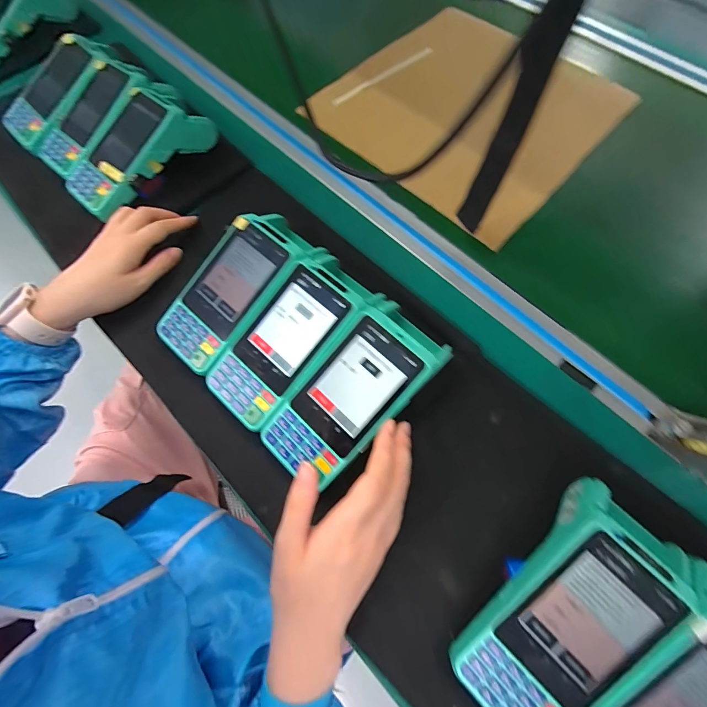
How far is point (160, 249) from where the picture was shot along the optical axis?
15.12 inches

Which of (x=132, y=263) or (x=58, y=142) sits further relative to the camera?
(x=58, y=142)

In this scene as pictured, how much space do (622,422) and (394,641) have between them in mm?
274

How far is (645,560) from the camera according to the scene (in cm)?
23.0

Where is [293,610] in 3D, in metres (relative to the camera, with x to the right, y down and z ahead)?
(-0.039, 0.168, 0.233)

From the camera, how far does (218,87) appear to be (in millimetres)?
550

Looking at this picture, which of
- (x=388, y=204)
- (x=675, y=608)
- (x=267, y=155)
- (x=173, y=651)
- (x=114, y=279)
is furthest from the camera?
(x=267, y=155)

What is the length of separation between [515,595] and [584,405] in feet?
0.625

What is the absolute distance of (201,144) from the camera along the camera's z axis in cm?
44.9

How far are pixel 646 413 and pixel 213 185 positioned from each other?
0.535 meters

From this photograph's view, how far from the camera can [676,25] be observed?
25.9 cm

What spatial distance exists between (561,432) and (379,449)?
169 millimetres

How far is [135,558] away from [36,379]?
0.657ft

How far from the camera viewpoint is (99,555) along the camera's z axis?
26.4 centimetres

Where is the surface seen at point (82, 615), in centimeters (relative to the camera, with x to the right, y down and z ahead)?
(-15.7, 15.2, 20.7)

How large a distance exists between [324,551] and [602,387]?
11.51 inches

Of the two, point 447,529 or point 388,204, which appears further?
point 388,204

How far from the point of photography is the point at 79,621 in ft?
0.668

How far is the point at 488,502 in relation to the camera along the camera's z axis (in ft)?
0.991

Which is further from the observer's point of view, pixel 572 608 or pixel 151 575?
pixel 151 575

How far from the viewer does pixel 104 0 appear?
690 millimetres

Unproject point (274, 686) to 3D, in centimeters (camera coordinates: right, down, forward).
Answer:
(-4.9, 20.9, 22.4)

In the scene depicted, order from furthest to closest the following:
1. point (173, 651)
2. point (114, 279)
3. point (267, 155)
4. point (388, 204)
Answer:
point (267, 155), point (388, 204), point (114, 279), point (173, 651)
